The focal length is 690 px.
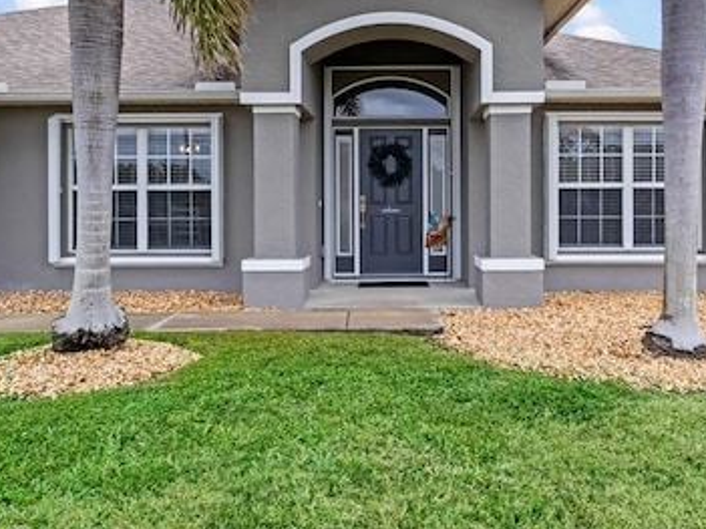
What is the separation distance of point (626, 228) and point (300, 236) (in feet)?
16.5

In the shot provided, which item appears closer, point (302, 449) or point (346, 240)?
point (302, 449)

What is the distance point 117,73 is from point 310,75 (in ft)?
13.3

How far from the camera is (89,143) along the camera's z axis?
20.6ft

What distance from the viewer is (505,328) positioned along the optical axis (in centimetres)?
782

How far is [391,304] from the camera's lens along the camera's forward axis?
9.27 metres

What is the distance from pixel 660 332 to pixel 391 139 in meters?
5.98

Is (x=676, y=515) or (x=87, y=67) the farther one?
(x=87, y=67)

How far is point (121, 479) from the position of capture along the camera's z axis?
413 centimetres

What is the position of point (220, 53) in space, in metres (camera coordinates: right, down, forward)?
(-1.49, -2.38, 7.75)

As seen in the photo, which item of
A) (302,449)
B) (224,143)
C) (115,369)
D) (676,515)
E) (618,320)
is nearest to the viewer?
(676,515)

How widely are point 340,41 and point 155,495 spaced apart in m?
7.01

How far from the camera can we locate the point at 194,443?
4574 millimetres

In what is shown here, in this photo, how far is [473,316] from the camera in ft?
27.8

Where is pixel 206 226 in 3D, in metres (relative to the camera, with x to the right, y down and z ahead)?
(-2.24, -0.61, 10.78)

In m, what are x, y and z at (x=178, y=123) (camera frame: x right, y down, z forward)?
(-2.65, -2.16, 10.61)

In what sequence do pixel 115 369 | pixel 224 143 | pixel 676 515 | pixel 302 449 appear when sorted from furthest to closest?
1. pixel 224 143
2. pixel 115 369
3. pixel 302 449
4. pixel 676 515

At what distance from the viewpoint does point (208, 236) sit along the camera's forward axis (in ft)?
35.4

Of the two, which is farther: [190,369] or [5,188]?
[5,188]

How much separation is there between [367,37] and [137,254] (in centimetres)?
477

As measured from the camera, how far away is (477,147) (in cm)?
1048

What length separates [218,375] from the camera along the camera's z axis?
594cm

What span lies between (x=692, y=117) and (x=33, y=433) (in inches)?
236
